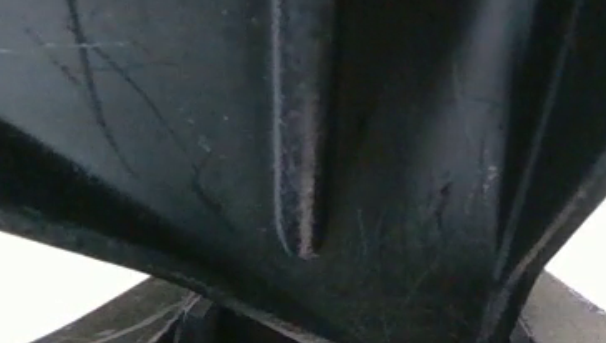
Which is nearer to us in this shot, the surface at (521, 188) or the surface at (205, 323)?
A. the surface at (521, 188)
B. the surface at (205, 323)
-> A
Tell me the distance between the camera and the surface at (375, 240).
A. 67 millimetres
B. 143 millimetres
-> A
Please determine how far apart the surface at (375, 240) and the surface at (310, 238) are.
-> 6 millimetres
